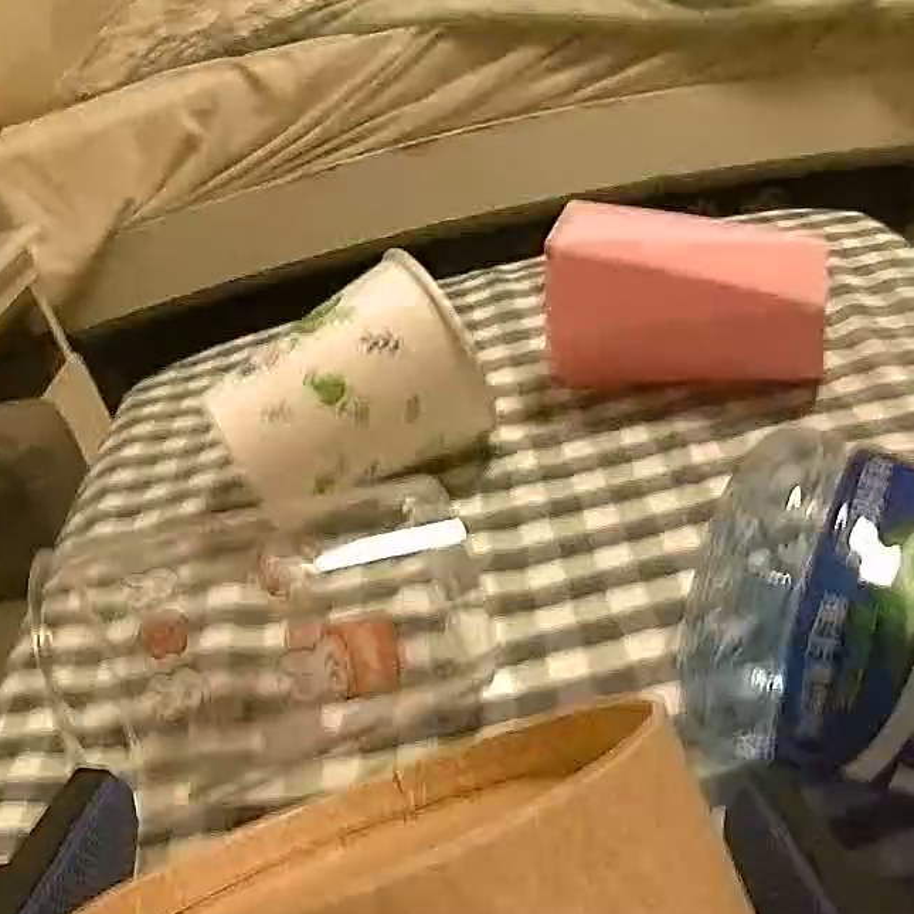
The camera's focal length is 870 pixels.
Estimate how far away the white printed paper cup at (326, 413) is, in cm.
26.9
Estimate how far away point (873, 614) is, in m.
0.132
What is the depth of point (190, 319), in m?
1.620
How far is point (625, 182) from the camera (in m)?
1.233
